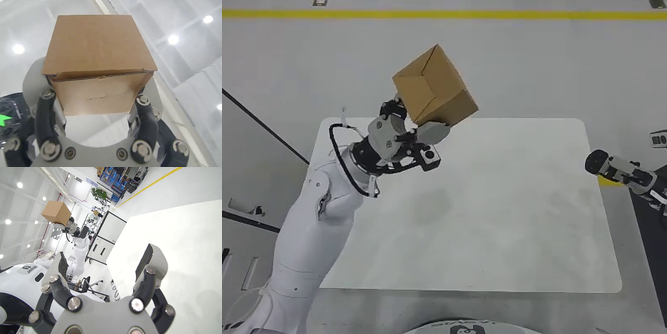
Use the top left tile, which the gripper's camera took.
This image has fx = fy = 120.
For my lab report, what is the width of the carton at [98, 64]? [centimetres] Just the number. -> 8.0
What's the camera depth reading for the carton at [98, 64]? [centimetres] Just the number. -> 8.5
